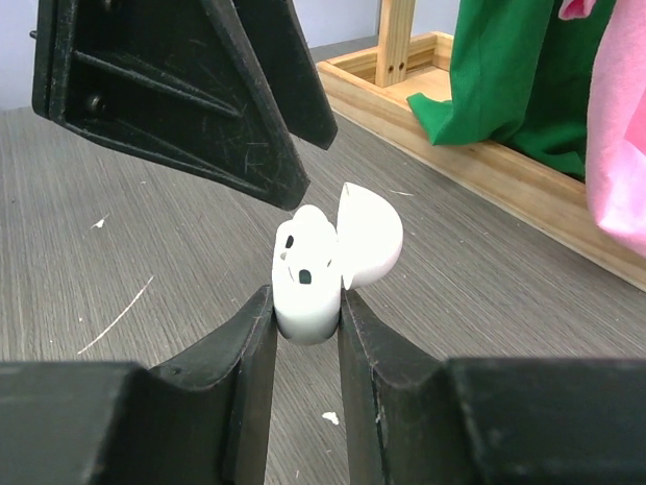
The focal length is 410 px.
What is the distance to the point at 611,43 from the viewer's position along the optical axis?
23.5cm

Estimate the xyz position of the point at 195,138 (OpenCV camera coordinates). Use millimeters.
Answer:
(-42, -34, 133)

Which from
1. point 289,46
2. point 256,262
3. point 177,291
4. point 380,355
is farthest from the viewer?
point 256,262

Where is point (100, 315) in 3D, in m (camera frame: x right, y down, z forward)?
(-0.166, 0.055, 0.300)

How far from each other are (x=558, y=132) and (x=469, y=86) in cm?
15.7

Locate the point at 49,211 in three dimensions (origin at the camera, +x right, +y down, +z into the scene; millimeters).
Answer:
(-267, -30, 389)

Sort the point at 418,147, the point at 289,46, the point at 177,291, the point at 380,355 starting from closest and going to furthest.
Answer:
1. the point at 380,355
2. the point at 289,46
3. the point at 177,291
4. the point at 418,147

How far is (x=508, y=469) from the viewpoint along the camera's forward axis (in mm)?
29

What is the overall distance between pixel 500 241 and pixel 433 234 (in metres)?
0.058

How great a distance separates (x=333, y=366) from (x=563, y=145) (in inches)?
13.45

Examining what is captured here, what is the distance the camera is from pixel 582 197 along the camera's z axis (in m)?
0.331

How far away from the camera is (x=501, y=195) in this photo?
391mm

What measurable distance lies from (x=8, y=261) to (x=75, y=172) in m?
0.135

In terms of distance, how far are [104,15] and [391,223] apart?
10.0 centimetres

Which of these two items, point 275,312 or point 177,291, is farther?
point 177,291

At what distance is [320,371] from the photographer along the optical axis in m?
0.269

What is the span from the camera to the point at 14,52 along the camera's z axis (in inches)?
22.25

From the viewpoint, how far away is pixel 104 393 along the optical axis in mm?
35

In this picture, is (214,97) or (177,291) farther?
(177,291)

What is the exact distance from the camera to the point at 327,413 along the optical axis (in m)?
0.249

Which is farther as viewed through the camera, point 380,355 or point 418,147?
point 418,147

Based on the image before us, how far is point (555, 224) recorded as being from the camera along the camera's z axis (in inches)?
14.11

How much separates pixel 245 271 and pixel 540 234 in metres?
0.264
